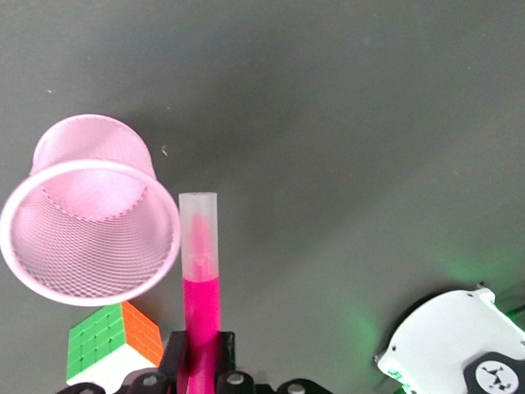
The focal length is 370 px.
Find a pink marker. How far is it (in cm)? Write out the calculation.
Position in the image: (201, 312)
Endpoints: (185, 323), (220, 322)
Size in pixels = sqrt((220 - 185)**2 + (323 - 322)**2) = 35 px
True size ~ 1.4 cm
Depth = focal length * true size / size in pixels = 370 * 1.4 / 35 = 14.8 cm
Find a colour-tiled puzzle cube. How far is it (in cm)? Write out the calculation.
Position in the image: (117, 341)
Endpoints: (66, 374), (152, 322)
Size in pixels = sqrt((152 - 66)**2 + (374 - 322)**2) = 100 px
True size ~ 8.4 cm
Depth = focal length * true size / size in pixels = 370 * 8.4 / 100 = 31.1 cm
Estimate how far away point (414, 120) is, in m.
0.327
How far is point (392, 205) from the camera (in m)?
0.374
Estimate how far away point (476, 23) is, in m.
0.296
